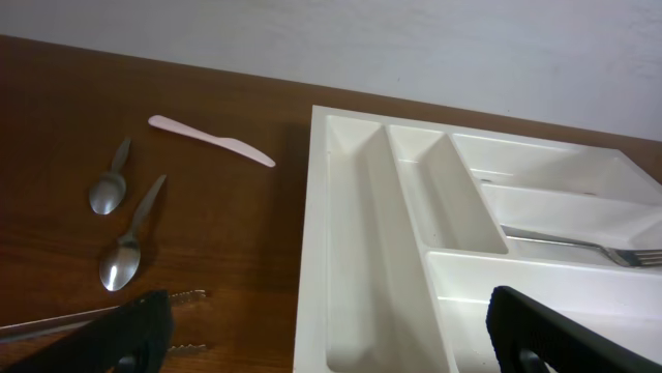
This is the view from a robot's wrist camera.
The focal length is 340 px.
Input: Moving right, would the gripper be retreating from the spoon at pixel <120, 260>?
Output: yep
Input: Would advancing the gripper 50 centimeters along its pointing direction carry the fingertips beyond the point level with the fork at pixel <628, 258>?
Output: yep
Input: If the gripper stays perfectly still, does the fork at pixel <628, 258> have to move to the right to line up with it?
Output: nope
Input: When the spoon at pixel <120, 260> is moved over to the fork at pixel <628, 258>, does it end up farther from the camera or closer to it?
Output: farther
